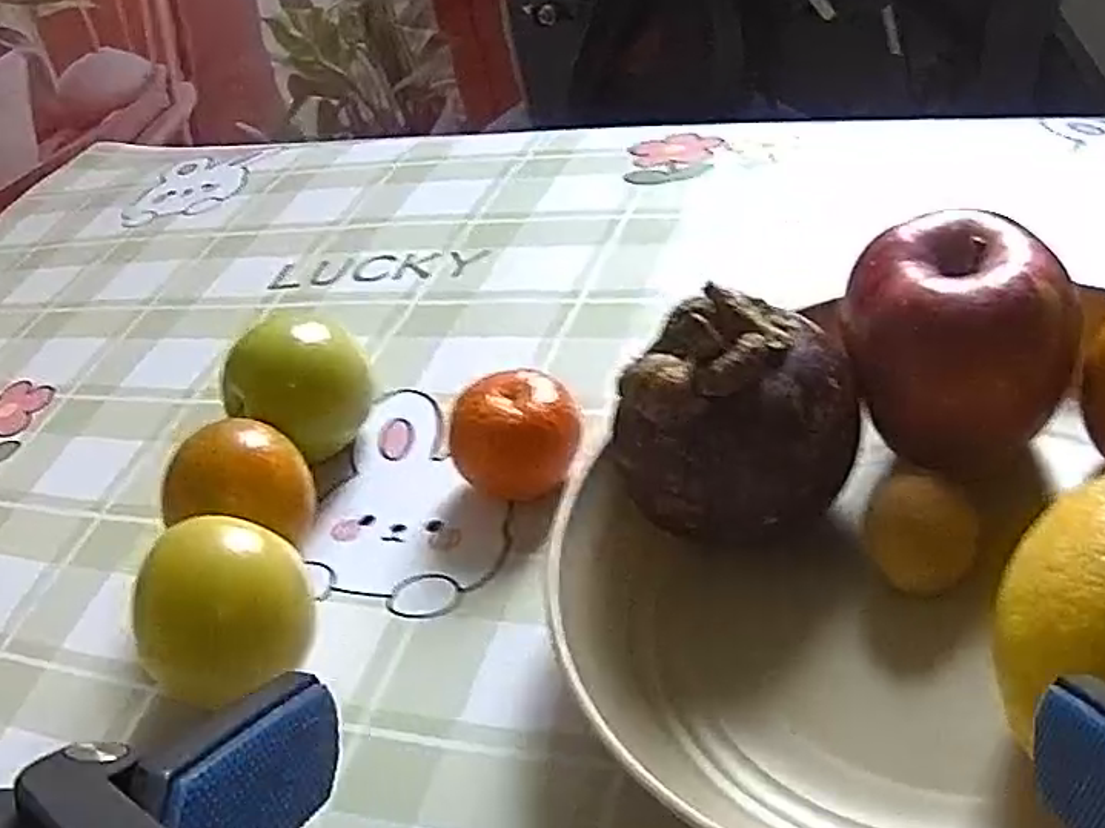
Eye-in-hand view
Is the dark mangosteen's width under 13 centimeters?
yep

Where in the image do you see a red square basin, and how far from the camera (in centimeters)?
not in view

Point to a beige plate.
812,775

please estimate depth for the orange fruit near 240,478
28 centimeters

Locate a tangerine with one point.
512,437

